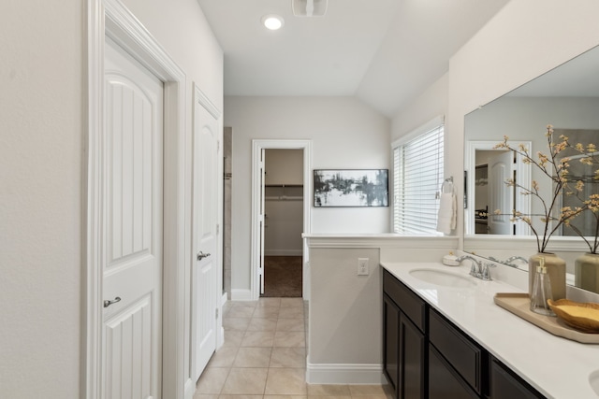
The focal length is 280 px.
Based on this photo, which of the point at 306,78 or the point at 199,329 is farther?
the point at 306,78

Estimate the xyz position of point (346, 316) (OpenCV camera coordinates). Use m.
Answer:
(0.34, 0.84, 2.05)

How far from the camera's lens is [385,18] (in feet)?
7.13

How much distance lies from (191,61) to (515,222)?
2166 millimetres

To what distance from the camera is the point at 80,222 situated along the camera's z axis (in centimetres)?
94

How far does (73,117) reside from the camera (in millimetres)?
895

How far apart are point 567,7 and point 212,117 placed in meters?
2.21

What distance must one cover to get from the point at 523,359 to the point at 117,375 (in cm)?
157

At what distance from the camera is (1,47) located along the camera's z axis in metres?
0.68

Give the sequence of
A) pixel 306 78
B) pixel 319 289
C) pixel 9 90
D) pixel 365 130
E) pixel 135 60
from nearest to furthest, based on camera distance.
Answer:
pixel 9 90, pixel 135 60, pixel 319 289, pixel 306 78, pixel 365 130

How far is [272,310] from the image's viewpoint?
337 cm

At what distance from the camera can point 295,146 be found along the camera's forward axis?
12.2 ft

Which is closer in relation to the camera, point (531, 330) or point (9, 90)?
point (9, 90)

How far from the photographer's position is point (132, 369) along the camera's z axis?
1.39 m

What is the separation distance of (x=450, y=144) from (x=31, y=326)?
2.48m

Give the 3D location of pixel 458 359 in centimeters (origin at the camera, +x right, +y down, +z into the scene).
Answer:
(60, 61, 108)

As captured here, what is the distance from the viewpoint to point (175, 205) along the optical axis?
1671mm

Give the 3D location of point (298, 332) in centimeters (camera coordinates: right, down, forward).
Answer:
(-1, 133, 285)

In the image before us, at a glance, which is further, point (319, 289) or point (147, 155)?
point (319, 289)

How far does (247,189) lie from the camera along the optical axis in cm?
370

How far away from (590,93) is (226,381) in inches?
103

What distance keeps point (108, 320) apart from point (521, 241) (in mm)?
2001

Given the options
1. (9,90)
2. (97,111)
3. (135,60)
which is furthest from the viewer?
(135,60)
